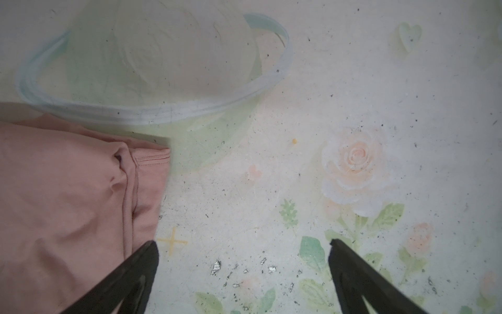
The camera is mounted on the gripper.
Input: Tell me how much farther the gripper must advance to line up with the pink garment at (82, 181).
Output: about 7.0 cm
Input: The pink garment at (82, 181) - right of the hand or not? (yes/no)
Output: no
